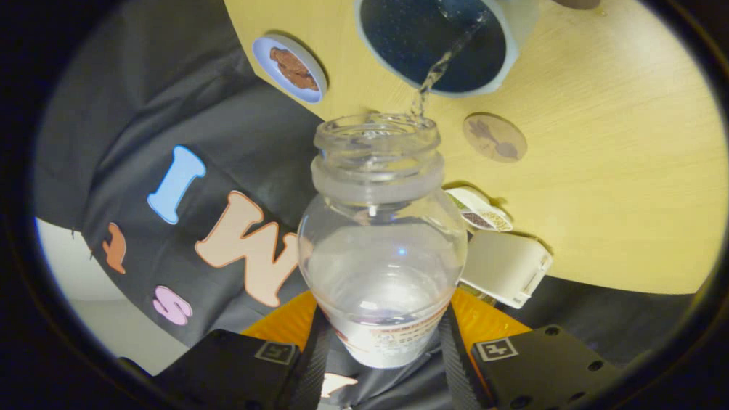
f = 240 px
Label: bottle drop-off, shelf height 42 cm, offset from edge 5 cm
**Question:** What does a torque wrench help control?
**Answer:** How tightly a bolt is turned

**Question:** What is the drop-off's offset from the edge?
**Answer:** 5 cm

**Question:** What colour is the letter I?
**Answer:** Light blue

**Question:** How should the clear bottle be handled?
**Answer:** Keep it upright and grip it gently so nothing spills or gets crushed.

**Question:** For the brown motif at <290, 69> and the point at <258, 305>, whose distance to the camera is larger?
**Answer:** the point at <258, 305>

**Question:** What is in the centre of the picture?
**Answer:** A clear bottle

**Question:** Need depth of the point at <557, 146> from the camera. Round it.
**Answer:** 19 cm

